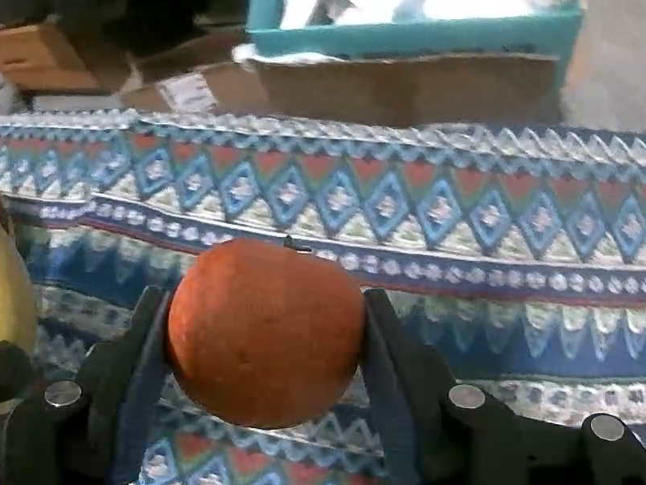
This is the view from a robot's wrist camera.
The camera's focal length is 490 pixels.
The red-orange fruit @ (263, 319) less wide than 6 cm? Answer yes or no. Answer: yes
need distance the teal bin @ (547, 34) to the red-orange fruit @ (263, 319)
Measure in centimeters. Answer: 45.9 cm
